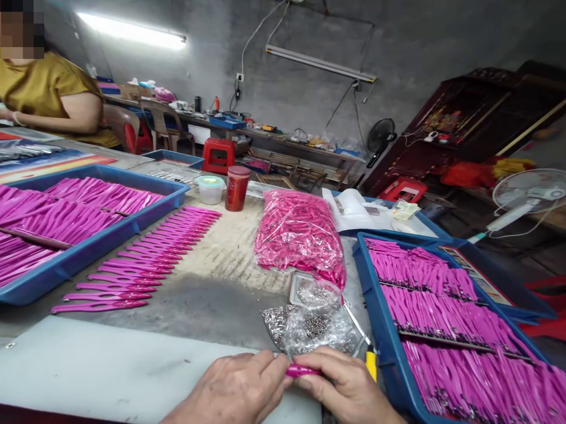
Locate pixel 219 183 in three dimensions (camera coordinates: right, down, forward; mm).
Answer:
(-198, -120, 581)

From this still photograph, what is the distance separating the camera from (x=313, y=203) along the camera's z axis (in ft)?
1.87

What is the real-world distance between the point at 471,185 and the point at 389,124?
1213 mm

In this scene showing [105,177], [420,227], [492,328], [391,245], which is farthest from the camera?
[420,227]

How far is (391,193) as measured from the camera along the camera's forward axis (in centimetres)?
233.9

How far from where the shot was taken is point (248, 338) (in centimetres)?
29.7

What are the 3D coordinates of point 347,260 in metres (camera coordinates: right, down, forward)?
(0.186, 0.183, 0.521)

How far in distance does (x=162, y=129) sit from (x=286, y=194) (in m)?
2.39

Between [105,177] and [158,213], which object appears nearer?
[158,213]

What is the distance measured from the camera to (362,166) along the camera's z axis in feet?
9.36

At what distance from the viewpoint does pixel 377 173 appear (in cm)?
257.0

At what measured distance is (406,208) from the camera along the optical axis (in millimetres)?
806

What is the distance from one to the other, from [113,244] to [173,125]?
7.684 ft

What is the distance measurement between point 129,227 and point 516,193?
2351mm

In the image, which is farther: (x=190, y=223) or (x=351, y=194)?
(x=351, y=194)

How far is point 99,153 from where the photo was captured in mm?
761

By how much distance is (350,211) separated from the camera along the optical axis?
0.66 m

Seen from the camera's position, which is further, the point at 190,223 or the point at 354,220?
the point at 354,220

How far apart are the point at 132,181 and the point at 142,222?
26.7 centimetres

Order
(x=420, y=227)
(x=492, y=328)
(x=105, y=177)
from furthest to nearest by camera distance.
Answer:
(x=420, y=227) > (x=105, y=177) > (x=492, y=328)

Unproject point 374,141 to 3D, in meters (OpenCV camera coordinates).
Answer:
(1.082, -1.092, 2.164)

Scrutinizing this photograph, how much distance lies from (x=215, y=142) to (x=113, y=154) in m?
1.43

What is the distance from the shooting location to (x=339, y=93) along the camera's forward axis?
2.09 metres
